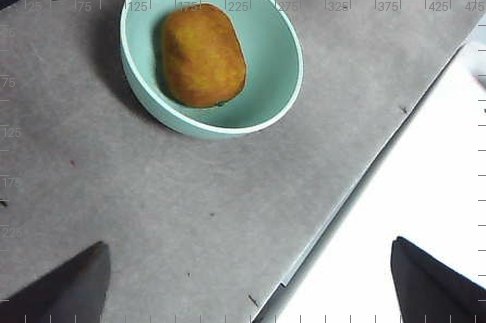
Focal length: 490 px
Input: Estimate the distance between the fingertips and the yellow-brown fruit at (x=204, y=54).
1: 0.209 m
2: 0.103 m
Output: 1: 0.209 m
